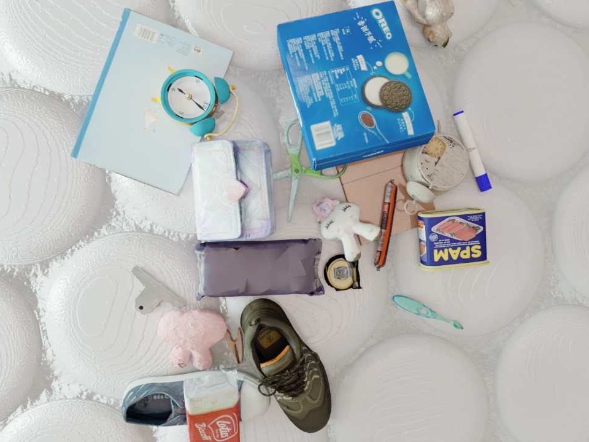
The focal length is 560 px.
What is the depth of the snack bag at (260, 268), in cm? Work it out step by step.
Edge pixels: (199, 270), (317, 266)
True size ≈ 19.1 cm
Size in the image = √((317 - 199)² + (270 - 266)²) = 118 px
Distance = focal length × true size / size in the image = 560 × 19.1 / 118 = 90.6 cm
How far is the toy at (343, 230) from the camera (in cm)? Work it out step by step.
Edge pixels: (312, 206), (360, 253)
True size ≈ 11.0 cm
Size in the image = √((360 - 312)² + (253 - 206)²) = 67 px
Distance = focal length × true size / size in the image = 560 × 11.0 / 67 = 91.9 cm
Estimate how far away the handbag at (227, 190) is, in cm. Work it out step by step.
Edge pixels: (233, 140), (233, 240)
True size ≈ 15.8 cm
Size in the image = 240 - 140 = 100 px
Distance = focal length × true size / size in the image = 560 × 15.8 / 100 = 88.5 cm
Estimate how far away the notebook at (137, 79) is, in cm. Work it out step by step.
Edge pixels: (176, 28), (122, 176)
True size ≈ 25.2 cm
Size in the image = √((176 - 122)² + (176 - 28)²) = 158 px
Distance = focal length × true size / size in the image = 560 × 25.2 / 158 = 89.3 cm
